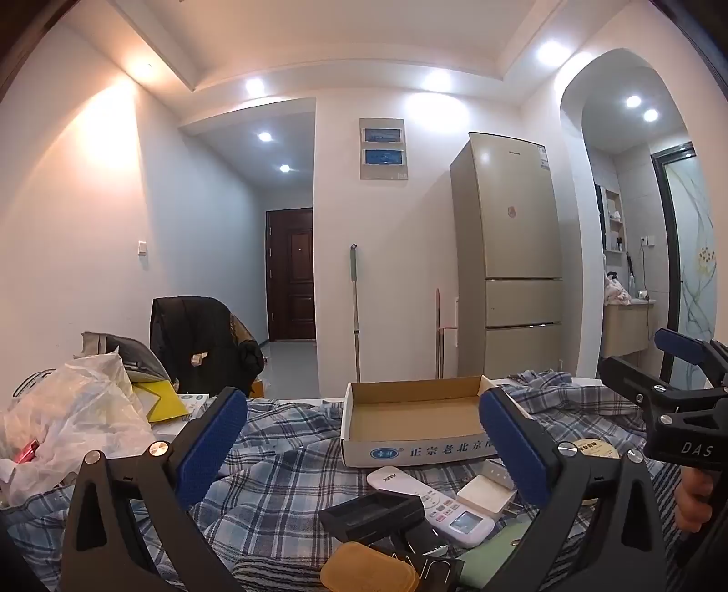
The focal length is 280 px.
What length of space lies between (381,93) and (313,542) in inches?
93.10

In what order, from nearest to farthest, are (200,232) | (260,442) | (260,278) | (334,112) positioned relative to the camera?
1. (260,442)
2. (334,112)
3. (200,232)
4. (260,278)

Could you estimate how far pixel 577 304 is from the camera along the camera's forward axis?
1.42 meters

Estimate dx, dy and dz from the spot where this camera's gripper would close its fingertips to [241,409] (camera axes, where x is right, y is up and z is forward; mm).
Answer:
(-46, -4, -36)

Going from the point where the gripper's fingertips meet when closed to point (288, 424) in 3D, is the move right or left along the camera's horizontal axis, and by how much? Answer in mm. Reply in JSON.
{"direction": "left", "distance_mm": 108}

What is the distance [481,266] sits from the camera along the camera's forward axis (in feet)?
4.44

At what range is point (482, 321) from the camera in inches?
54.42

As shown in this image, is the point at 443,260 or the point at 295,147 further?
the point at 295,147

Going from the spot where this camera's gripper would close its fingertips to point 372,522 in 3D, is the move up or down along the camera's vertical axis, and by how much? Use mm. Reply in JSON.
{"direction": "down", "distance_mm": 119}

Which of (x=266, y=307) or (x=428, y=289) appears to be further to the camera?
(x=266, y=307)

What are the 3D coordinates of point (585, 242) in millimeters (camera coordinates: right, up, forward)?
(1415, 412, 1336)

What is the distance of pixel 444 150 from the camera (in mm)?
1706

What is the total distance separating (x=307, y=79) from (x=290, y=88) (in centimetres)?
17.7

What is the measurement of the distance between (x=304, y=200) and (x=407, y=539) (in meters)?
4.61

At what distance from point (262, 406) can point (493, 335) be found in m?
1.22

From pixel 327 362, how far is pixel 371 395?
1391mm

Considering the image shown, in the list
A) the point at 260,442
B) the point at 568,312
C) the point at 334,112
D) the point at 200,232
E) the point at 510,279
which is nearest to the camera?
the point at 260,442

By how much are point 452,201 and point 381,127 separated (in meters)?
0.74

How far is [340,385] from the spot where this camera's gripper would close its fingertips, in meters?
1.76

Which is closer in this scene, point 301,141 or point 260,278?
point 301,141

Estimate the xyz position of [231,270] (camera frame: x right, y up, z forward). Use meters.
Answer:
(-1.608, 0.454, 3.118)

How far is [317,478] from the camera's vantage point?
272 millimetres

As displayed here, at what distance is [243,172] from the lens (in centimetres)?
316.3

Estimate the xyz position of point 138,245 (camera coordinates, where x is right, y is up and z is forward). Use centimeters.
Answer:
(-158.6, 43.5, 145.8)

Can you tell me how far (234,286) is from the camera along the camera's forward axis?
321.2cm

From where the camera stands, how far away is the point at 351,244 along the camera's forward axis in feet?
5.78

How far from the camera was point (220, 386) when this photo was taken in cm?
127.4
